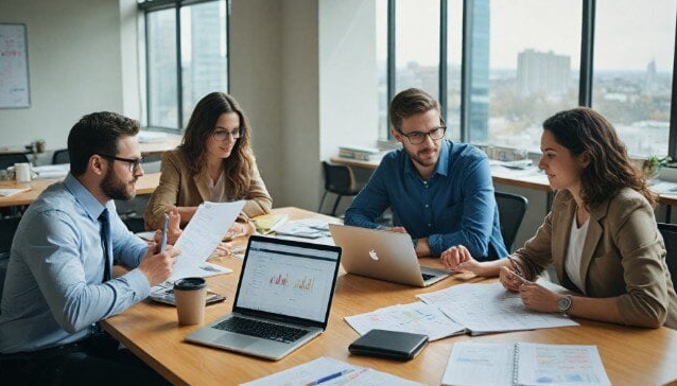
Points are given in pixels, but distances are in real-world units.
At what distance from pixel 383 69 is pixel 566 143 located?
478 cm

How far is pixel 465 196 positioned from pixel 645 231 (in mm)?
946

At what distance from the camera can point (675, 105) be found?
4637 mm

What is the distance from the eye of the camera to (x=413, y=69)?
6545 mm

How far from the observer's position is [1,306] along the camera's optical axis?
6.96 ft

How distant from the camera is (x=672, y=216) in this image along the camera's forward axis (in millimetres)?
4383

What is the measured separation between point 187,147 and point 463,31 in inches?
129

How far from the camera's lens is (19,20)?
333 inches

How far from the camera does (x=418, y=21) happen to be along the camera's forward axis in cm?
641

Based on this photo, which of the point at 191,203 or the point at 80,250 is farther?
the point at 191,203

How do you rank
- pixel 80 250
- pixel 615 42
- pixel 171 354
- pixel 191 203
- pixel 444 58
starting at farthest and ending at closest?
pixel 444 58
pixel 615 42
pixel 191 203
pixel 80 250
pixel 171 354

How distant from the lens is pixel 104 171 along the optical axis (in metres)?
2.24

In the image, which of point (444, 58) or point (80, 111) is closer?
point (444, 58)

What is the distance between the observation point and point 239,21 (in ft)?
22.3

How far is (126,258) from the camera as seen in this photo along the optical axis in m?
2.60

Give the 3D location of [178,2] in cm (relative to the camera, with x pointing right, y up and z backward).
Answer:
(-190, 227, -882)

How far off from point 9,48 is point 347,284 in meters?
7.39

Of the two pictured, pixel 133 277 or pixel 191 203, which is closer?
pixel 133 277

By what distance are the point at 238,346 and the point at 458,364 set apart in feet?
1.77

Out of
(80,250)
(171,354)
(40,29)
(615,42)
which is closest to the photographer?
(171,354)

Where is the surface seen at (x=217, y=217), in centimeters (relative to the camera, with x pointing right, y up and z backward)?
(-41, -8, -248)

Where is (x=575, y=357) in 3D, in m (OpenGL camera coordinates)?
(0.55, -0.38, -1.71)

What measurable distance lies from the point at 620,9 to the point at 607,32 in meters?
0.17
